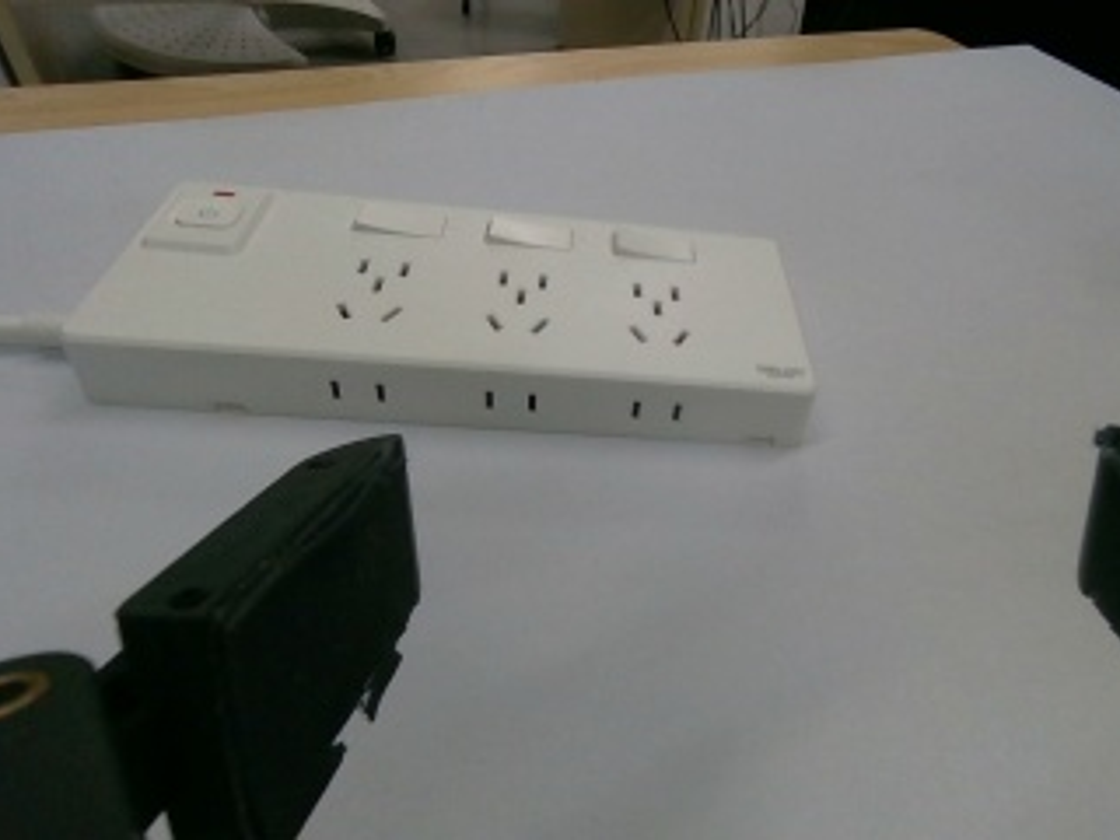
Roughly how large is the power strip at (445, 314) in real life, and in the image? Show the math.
Real span ≈ 21.3 cm
Edge pixels: (95, 288), (804, 341)
Span in pixels = √((804 - 95)² + (341 - 288)²) = 711 px
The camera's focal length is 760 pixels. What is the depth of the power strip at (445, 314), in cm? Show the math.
Depth = focal length · real span / span in pixels = 760 · 21.3 / 711 = 22.8 cm
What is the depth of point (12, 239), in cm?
26.4
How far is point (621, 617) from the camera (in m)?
0.196
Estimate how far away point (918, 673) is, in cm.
19.8
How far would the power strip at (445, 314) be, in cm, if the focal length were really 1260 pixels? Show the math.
Depth = focal length · real span / span in pixels = 1260 · 21.3 / 711 = 37.7 cm
